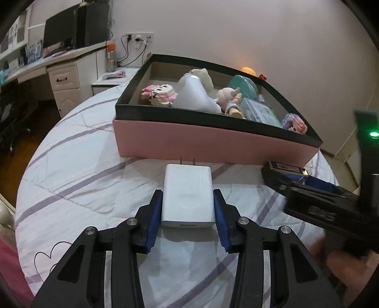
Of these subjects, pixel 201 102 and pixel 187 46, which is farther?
pixel 187 46

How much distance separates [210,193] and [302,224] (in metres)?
0.137

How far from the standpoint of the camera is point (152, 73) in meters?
0.277

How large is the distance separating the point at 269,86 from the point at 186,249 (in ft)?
1.194

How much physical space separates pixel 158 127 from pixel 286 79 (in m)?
1.621

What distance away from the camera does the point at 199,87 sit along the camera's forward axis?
160 mm

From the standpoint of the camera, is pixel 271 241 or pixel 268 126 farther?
pixel 268 126

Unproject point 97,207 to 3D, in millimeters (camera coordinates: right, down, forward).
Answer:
(-74, 43, 101)

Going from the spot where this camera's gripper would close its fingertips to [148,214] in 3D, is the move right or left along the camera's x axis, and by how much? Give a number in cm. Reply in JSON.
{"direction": "left", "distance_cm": 2.4}

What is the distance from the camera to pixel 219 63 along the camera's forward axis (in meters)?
1.070

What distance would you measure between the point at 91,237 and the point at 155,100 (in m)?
0.177

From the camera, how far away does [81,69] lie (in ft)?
2.124

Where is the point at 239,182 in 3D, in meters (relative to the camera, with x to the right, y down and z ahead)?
(0.058, 0.030, 0.149)

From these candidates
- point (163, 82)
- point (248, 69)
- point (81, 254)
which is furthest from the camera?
point (248, 69)

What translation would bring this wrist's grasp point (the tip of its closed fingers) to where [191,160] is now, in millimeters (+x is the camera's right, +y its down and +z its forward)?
(5, -31, 23)

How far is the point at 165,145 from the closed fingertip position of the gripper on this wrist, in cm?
4.9

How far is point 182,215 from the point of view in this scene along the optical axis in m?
0.096

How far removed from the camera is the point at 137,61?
105.1 cm

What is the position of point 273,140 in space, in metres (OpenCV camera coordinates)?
(0.097, -0.017, 0.139)

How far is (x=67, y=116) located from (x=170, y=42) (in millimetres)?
1170

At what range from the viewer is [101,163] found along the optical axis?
0.426ft

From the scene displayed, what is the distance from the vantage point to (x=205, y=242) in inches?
4.00

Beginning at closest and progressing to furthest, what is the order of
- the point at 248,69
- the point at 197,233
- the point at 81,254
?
1. the point at 81,254
2. the point at 197,233
3. the point at 248,69

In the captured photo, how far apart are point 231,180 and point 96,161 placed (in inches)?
5.59

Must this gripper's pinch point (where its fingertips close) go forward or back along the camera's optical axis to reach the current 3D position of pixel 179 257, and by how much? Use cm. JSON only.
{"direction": "back", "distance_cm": 4.0}

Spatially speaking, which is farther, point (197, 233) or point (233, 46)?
point (233, 46)

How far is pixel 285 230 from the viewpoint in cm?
6.1
